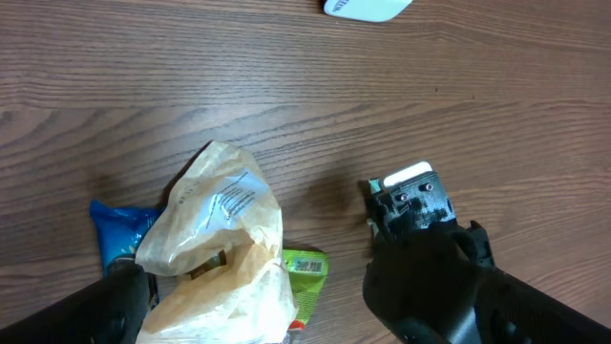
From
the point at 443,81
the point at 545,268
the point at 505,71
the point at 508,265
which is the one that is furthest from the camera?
the point at 545,268

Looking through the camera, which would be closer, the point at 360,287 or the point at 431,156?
the point at 360,287

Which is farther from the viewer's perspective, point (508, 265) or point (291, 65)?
point (508, 265)

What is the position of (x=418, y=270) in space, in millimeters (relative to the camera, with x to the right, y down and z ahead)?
(58, 51, 160)

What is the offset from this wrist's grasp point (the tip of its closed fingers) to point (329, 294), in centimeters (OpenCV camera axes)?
(2.8, 10.8, 26.5)

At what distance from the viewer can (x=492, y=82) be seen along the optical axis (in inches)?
17.17

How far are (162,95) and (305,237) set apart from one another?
0.202 m

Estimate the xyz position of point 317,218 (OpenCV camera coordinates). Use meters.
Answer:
(0.012, 0.050, 0.347)

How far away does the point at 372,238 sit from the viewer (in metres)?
0.377

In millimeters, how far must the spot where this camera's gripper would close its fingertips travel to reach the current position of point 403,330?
84

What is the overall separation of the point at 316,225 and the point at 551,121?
1.422 ft

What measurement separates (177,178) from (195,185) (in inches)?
1.07

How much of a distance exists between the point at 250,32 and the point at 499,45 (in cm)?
35.8

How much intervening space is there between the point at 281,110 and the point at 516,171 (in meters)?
0.380

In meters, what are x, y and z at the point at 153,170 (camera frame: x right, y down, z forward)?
(-0.140, -0.002, 0.281)

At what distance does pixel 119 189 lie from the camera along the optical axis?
0.272 metres

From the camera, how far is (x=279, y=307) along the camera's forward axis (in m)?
0.250

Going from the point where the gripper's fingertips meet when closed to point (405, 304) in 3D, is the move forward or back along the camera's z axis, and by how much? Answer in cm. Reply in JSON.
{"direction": "forward", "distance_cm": 5.6}

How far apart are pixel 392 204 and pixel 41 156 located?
0.931 ft

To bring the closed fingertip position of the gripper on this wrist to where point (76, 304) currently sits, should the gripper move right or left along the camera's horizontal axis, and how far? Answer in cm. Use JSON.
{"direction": "left", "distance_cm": 5.0}

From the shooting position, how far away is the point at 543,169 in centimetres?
49.5

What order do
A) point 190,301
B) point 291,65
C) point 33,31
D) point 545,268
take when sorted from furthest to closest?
point 545,268
point 291,65
point 33,31
point 190,301

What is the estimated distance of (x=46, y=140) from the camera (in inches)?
9.82

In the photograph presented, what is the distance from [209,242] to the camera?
239mm

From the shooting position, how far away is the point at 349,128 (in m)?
0.355

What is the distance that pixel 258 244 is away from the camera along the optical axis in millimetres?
244

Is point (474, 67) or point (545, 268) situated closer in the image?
point (474, 67)
